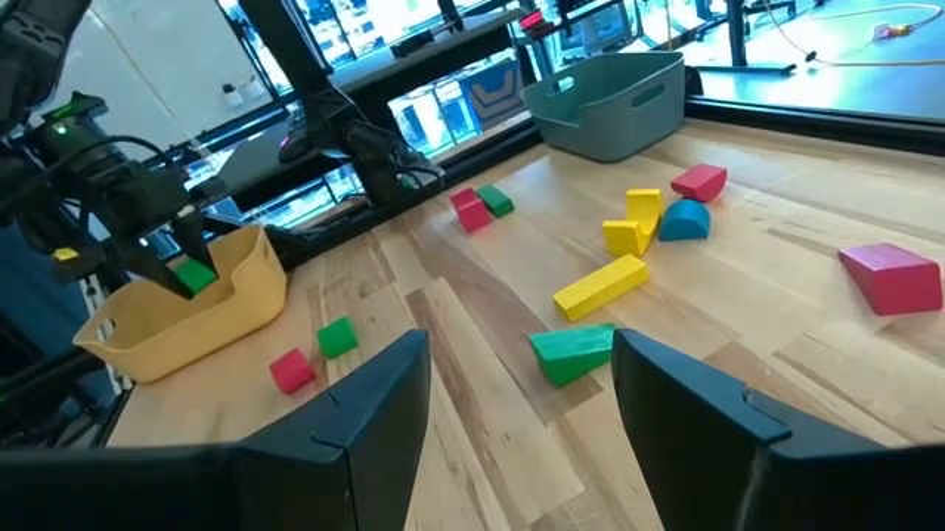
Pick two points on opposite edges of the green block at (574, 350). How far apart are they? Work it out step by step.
Real size: about 3.1 cm
Edge pixels: (571, 330), (578, 376)
Size in pixels = sqrt((578 - 571)^2 + (376 - 330)^2) = 47 px
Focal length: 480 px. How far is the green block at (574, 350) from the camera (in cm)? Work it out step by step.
Depth = focal length * real size / size in pixels = 480 * 3.1 / 47 = 31.7 cm
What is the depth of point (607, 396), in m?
0.29
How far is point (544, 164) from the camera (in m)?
0.64
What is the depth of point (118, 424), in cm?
47.8
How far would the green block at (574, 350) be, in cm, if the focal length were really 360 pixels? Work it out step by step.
Depth = focal length * real size / size in pixels = 360 * 3.1 / 47 = 23.7 cm
